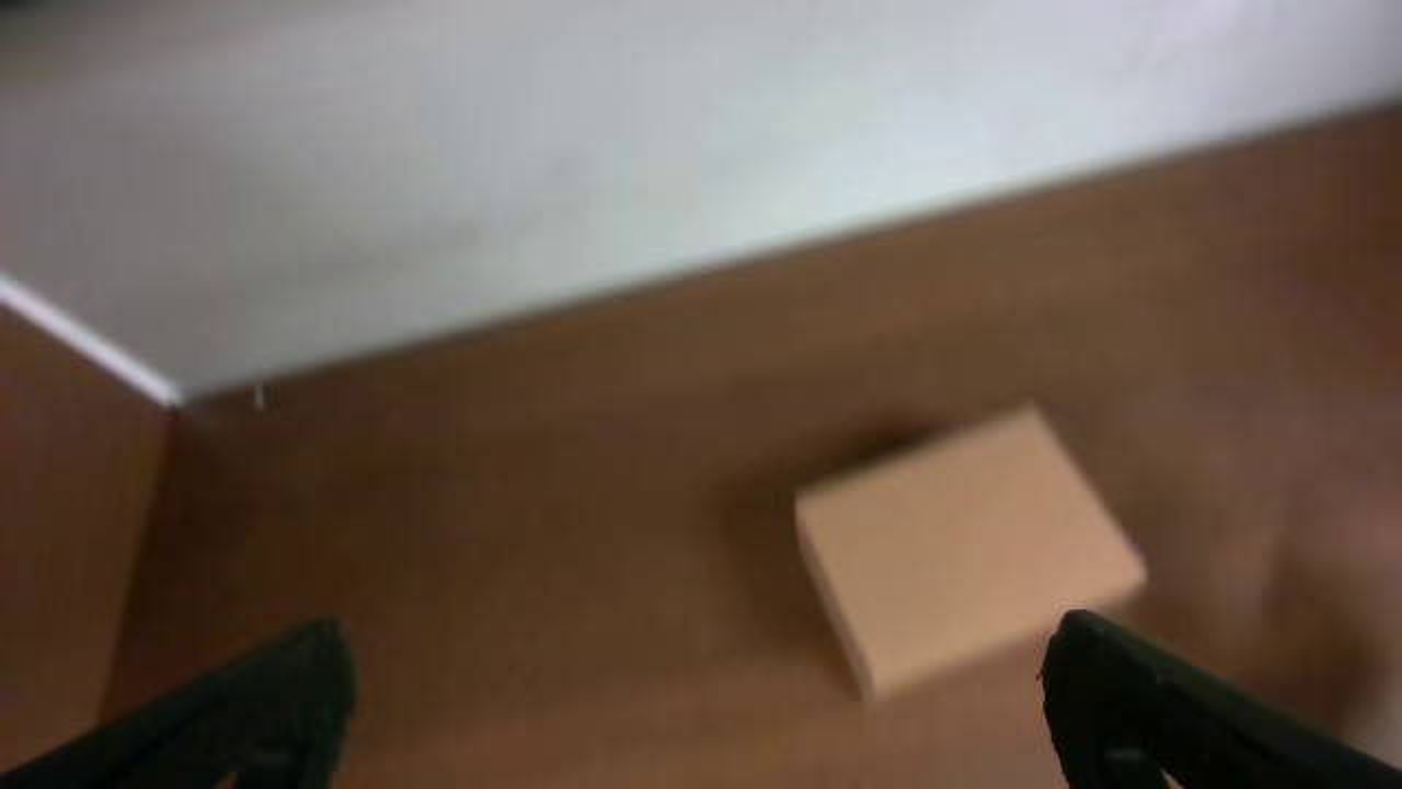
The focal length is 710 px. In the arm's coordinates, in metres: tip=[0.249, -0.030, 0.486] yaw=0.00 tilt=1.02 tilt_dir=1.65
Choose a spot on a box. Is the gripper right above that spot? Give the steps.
Box: pixel (964, 551)
Where the gripper would land: below the picture
Gap right in the picture ≈ 0.127 m
Gap up in the picture ≈ 0.148 m
Picture right, in the arm's axes = (cos(yaw), sin(yaw)) = (cos(0.00), sin(0.00)) = (1.000, 0.000)
Picture up, in the arm's axes = (-sin(yaw), cos(yaw)) = (0.000, 1.000)
Move = gap right * picture right + gap up * picture up = 0.127 * (1.000, 0.000) + 0.148 * (0.000, 1.000) = (0.127, 0.148) m
Target = tip + move = (0.249, -0.030) + (0.127, 0.148) = (0.376, 0.118) m
Distance to move = sqrt(0.127^2 + 0.148^2) = 0.195 m
Lined up (within 0.02 m)? 0.195 >= 0.02, so no
